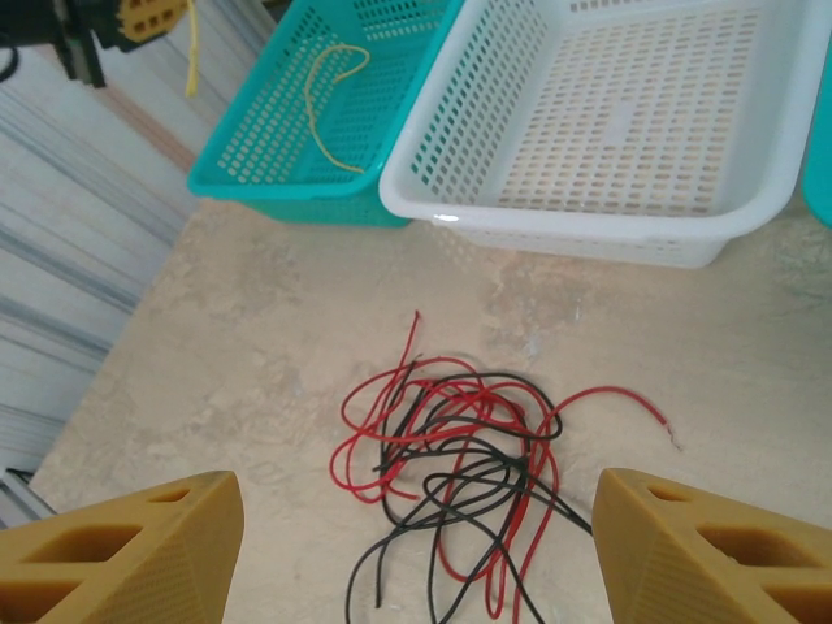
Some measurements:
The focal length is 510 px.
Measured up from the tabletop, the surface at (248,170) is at 2.3 inches.
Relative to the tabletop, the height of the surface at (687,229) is 4.1 inches.
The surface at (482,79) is 2.5 inches above the tabletop.
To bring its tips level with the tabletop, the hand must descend 10.7 inches.
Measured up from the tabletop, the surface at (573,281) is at 0.0 inches.
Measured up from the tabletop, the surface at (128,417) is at 0.0 inches.
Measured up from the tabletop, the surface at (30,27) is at 11.8 inches.
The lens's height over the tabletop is 14.1 inches.
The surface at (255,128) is 3.0 inches above the tabletop.
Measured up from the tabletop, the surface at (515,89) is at 1.0 inches.
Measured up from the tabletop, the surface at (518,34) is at 1.9 inches.
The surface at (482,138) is 1.5 inches above the tabletop.
